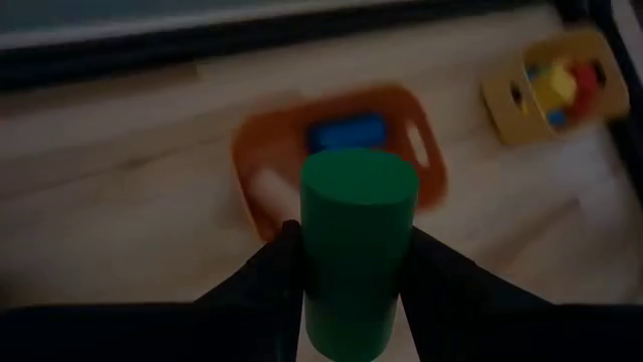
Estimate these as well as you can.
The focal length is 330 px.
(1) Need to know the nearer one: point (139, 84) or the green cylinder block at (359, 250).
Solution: the green cylinder block at (359, 250)
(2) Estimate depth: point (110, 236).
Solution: 21.7 cm
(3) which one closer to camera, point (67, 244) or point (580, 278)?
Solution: point (67, 244)
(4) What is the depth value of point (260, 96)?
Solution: 27.0 cm
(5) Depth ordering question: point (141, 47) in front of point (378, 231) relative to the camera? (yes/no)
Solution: no
